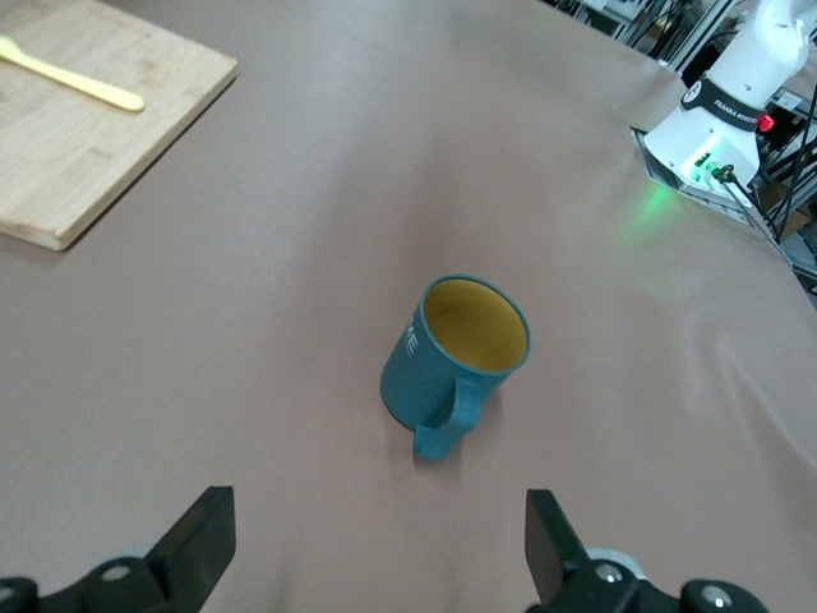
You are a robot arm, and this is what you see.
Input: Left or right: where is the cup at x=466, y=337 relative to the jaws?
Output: right
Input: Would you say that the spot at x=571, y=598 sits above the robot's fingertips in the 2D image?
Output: no
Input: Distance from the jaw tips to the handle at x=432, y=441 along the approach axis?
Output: roughly 16.3 cm
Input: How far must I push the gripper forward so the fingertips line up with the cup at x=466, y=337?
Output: roughly 20.8 cm
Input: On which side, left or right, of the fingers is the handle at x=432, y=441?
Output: right
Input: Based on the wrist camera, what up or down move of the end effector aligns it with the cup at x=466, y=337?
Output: up: 2.5 cm
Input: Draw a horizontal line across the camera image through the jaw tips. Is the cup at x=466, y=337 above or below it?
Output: above
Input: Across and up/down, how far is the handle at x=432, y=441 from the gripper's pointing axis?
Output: right: 2.3 cm, down: 3.8 cm
